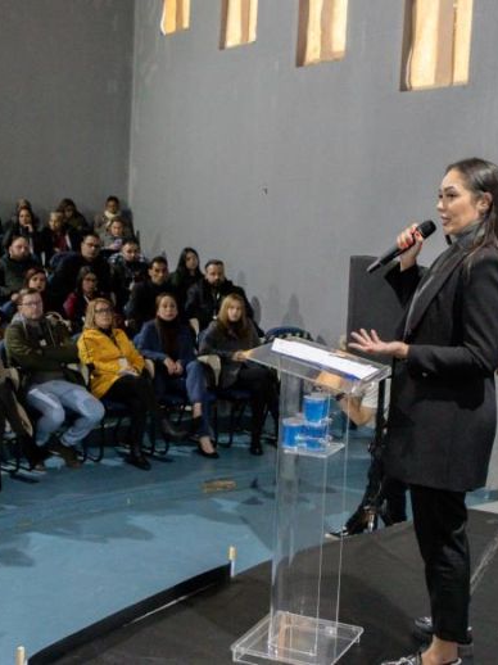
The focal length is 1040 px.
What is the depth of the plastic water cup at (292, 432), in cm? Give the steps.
Endpoints: (292, 416), (292, 448)
Physical span: about 8.4 cm
Span in pixels = 448 - 416 = 32 px
Distance = focal length * physical span / span in pixels = 1040 * 8.4 / 32 = 273.0 cm
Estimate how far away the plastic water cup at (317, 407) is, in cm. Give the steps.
Endpoints: (316, 392), (316, 423)
Physical span: about 8.1 cm
Span in pixels = 423 - 392 = 31 px
Distance = focal length * physical span / span in pixels = 1040 * 8.1 / 31 = 271.7 cm
